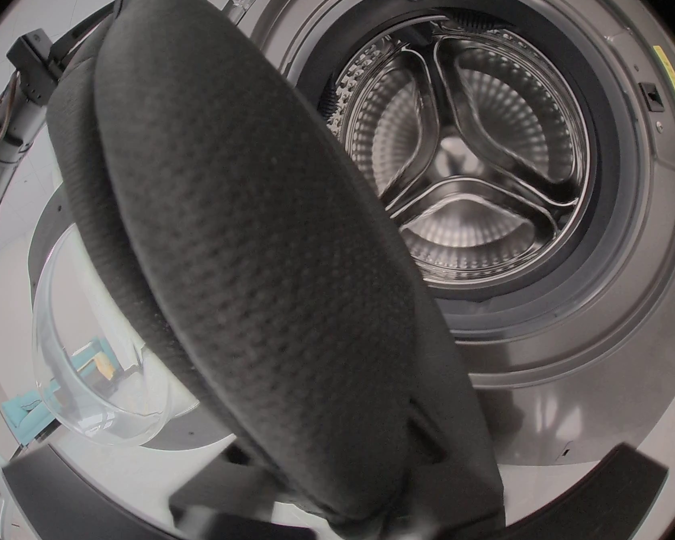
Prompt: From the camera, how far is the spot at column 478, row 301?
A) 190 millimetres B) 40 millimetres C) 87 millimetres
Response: A

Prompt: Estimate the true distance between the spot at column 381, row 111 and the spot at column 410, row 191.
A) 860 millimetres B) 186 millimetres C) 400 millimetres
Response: B

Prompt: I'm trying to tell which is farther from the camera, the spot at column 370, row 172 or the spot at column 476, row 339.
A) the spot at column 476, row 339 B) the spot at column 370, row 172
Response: B

